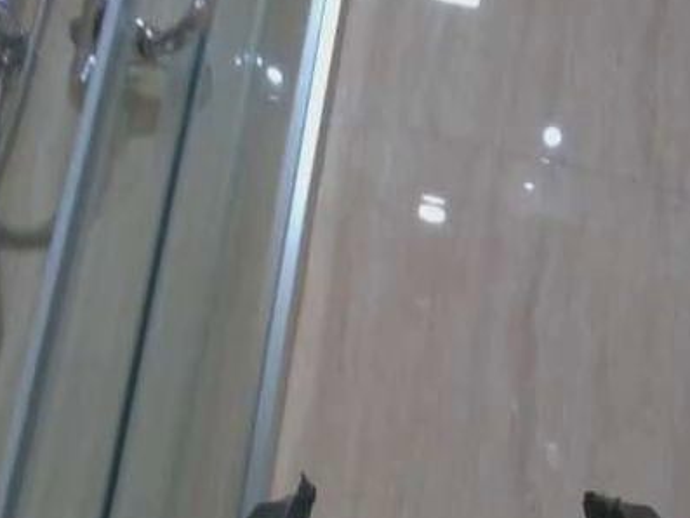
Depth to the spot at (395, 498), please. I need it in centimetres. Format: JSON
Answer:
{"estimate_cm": 75.5}
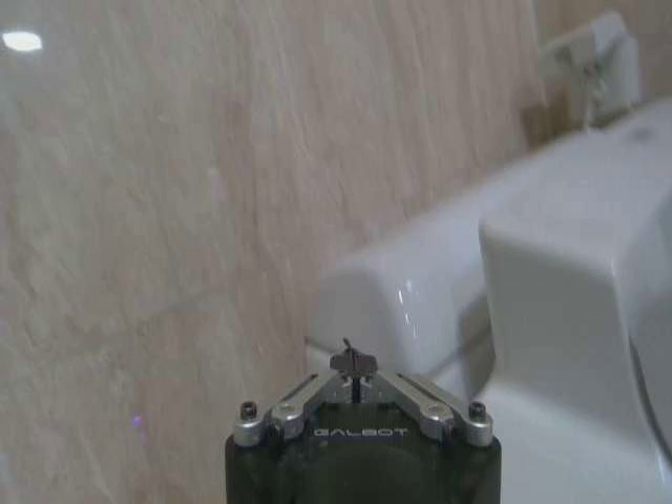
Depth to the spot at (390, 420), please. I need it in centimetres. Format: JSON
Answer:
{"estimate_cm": 13.8}
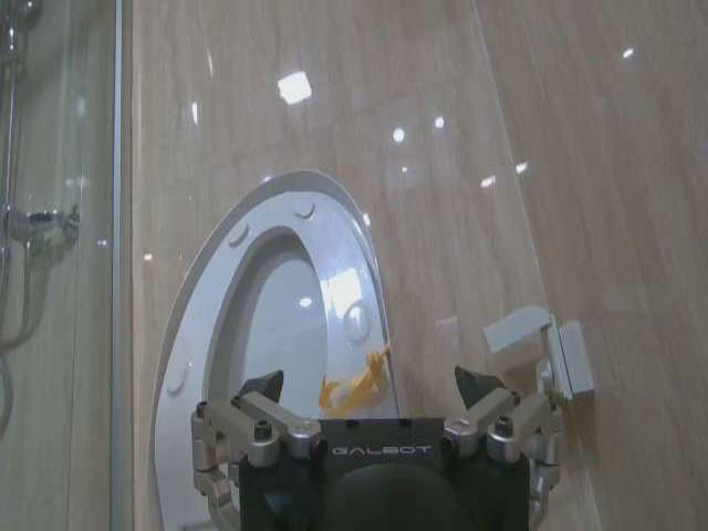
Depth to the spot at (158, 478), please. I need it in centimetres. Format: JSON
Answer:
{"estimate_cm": 50.3}
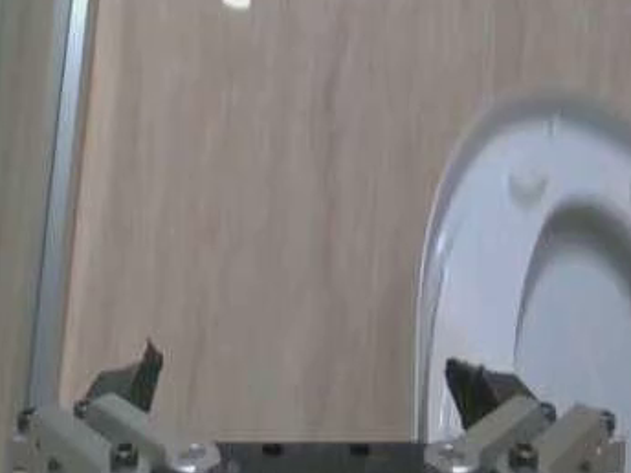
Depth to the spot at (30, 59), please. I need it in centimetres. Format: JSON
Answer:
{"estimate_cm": 73.3}
